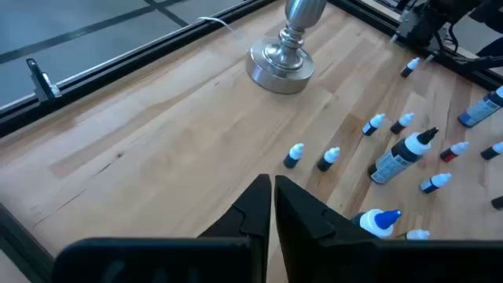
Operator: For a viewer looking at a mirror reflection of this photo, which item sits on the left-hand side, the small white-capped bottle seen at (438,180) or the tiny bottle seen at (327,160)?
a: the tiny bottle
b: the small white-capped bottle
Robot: b: the small white-capped bottle
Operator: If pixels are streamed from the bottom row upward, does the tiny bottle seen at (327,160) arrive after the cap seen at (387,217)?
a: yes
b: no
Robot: a: yes
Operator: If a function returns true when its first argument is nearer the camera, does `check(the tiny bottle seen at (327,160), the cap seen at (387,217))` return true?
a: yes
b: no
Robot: b: no
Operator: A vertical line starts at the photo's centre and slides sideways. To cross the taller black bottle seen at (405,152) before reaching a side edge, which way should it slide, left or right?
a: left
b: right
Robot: b: right
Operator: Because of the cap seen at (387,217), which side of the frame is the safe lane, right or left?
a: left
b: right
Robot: a: left
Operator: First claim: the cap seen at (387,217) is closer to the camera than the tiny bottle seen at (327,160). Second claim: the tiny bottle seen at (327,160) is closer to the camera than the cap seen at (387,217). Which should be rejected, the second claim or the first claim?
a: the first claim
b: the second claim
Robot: b: the second claim
